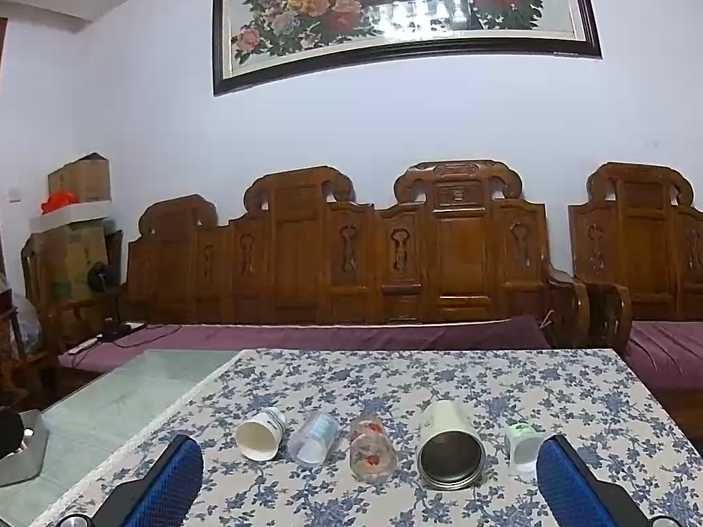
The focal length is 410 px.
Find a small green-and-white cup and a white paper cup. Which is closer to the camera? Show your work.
Small green-and-white cup: at (521, 444), depth: about 52.0 cm
White paper cup: at (260, 434), depth: about 60.8 cm
Comparison: 52.0 < 60.8
Closer: small green-and-white cup
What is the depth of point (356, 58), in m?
1.54
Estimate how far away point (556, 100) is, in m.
1.40
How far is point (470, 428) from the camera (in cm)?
51.1
